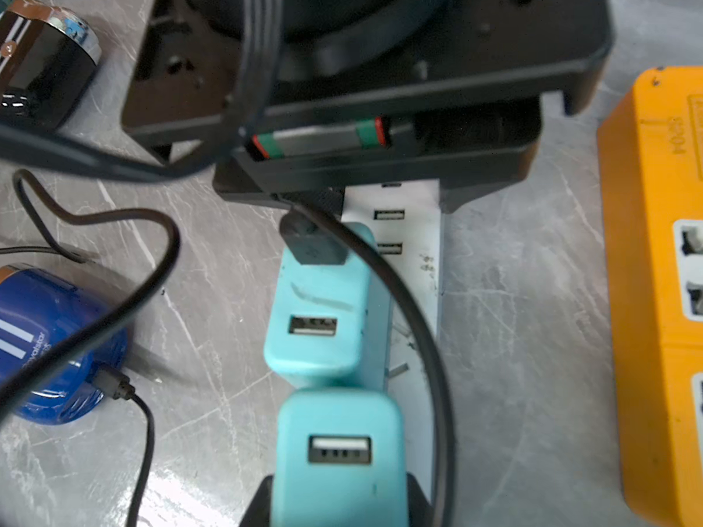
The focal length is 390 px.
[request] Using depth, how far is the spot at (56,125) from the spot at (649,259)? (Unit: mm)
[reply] 303 millimetres.
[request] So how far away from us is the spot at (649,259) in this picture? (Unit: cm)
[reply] 14.3 centimetres.
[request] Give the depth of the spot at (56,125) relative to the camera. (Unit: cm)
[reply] 22.8 centimetres.
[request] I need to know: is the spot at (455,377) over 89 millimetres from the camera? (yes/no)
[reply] Yes.
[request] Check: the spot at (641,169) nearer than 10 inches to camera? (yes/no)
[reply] Yes.
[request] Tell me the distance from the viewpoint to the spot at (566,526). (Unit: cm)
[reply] 14.6 centimetres.
